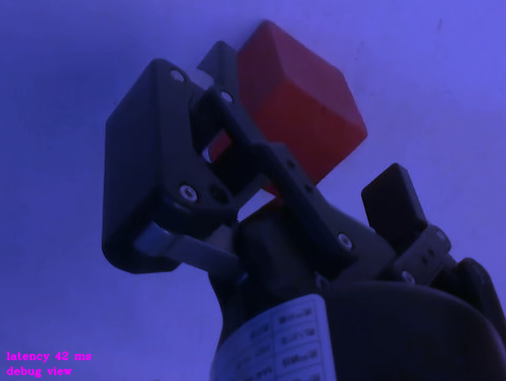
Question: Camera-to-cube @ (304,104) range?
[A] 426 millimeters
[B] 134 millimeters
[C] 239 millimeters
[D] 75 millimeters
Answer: [C]

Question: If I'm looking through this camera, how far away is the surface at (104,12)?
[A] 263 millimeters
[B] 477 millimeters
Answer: [A]

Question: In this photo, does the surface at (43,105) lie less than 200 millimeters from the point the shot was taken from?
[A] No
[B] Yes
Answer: [A]

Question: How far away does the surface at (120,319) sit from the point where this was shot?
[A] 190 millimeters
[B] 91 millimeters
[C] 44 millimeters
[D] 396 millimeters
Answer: [D]

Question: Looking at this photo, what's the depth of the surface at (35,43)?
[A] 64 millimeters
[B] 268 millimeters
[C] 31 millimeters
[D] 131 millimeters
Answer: [B]

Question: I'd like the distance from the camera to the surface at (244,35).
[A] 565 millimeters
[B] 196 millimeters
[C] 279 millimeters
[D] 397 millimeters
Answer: [C]

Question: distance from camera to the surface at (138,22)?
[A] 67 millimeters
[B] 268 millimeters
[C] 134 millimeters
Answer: [B]

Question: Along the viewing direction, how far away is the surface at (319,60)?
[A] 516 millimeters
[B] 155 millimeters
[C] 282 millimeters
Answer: [C]

